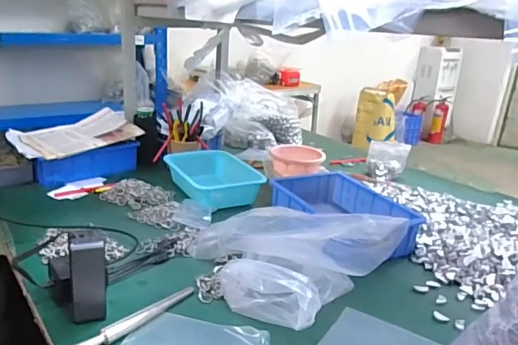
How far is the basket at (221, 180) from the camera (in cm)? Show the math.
Opposite edges: (167, 154), (251, 205)
Actual size: about 25.4 cm
Size in the image = sqrt((251 - 167)^2 + (205 - 154)^2) = 98 px
Focal length: about 450 px
Depth = focal length * actual size / size in the image = 450 * 25.4 / 98 = 116.6 cm
